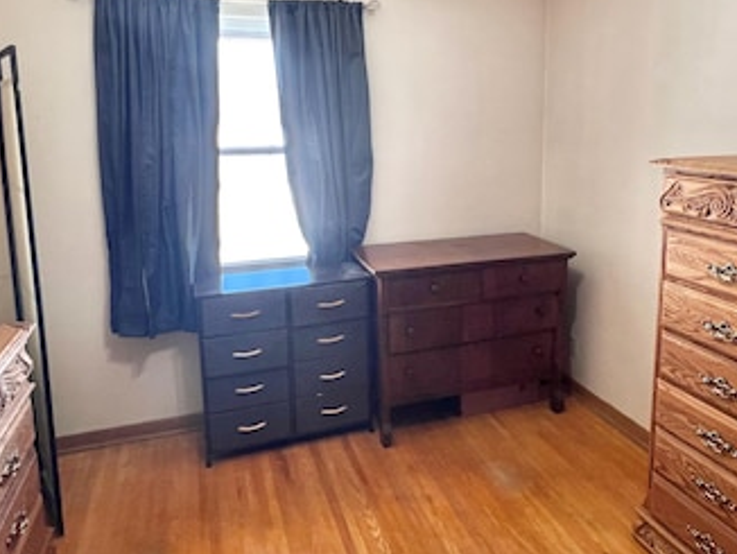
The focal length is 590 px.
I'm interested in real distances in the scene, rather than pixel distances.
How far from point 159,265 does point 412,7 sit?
73.2 inches

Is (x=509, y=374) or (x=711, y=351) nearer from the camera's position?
(x=711, y=351)

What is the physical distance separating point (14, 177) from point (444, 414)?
90.4 inches

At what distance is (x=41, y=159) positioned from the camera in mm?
2767

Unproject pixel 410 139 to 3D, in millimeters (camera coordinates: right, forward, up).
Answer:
(245, 3230, 790)

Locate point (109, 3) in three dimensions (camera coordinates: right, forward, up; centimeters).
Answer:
(-115, 259, 124)

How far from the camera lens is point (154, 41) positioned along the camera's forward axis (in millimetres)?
2675

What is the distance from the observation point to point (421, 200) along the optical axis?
132 inches

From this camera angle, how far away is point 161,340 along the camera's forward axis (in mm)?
3124

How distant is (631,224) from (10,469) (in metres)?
2.66

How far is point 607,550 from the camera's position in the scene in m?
2.31

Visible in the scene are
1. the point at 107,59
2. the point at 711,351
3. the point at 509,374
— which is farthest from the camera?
the point at 509,374

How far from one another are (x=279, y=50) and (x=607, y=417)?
2532 millimetres

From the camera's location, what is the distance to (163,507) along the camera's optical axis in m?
2.70

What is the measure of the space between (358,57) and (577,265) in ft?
5.46

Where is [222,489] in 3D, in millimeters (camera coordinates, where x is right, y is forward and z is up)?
(-617, 2793, -895)

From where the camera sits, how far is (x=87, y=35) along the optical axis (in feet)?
8.76

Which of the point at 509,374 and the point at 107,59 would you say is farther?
the point at 509,374

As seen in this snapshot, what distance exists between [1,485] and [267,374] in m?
1.17

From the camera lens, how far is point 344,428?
10.4 ft

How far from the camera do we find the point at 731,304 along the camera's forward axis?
5.81ft

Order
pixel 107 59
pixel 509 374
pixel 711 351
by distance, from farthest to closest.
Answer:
pixel 509 374 → pixel 107 59 → pixel 711 351
